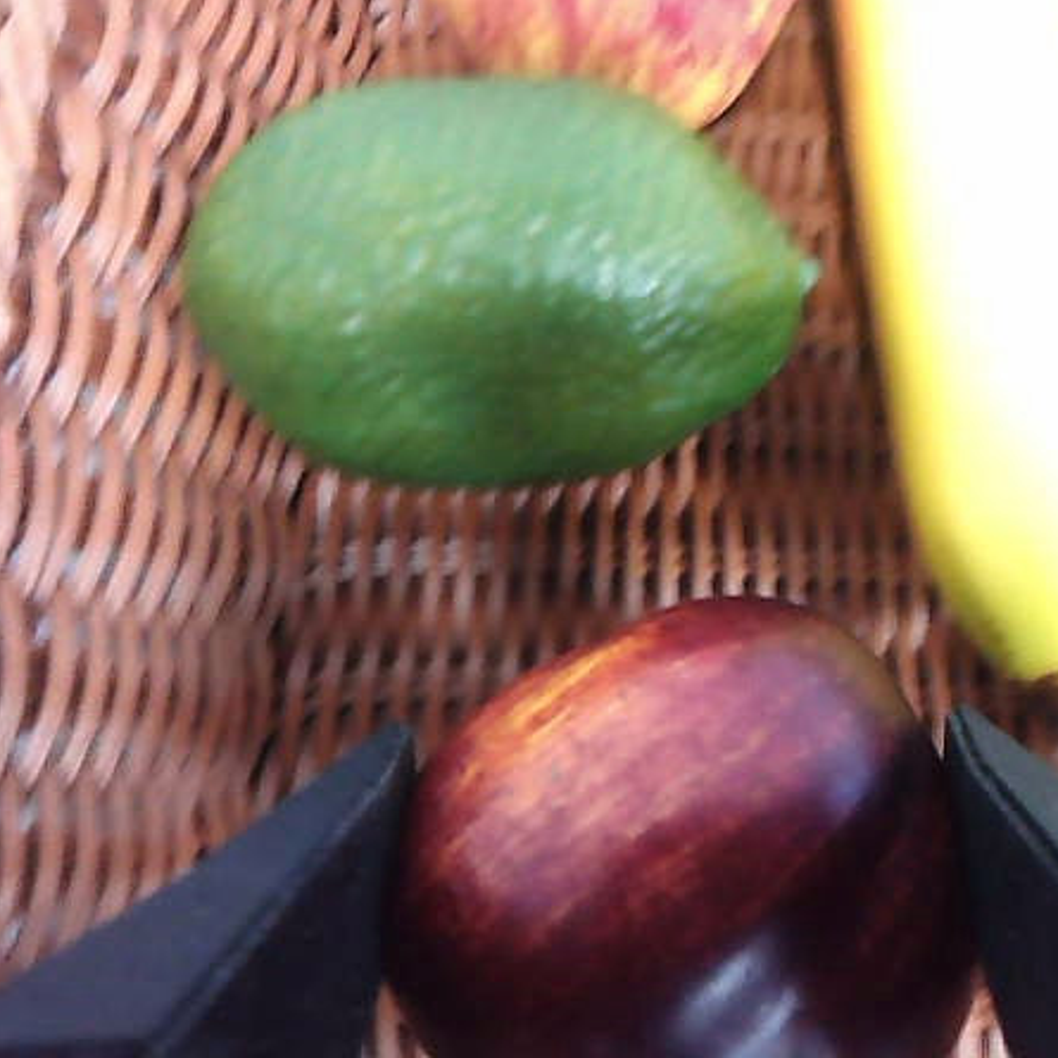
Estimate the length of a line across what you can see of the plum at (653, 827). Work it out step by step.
Real span ≈ 5.3 cm
Edge pixels: (407, 827), (952, 827)
Apparent span = 952 - 407 = 545 px
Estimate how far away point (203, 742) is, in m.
0.149
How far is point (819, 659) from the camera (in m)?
0.108
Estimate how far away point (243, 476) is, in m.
0.161
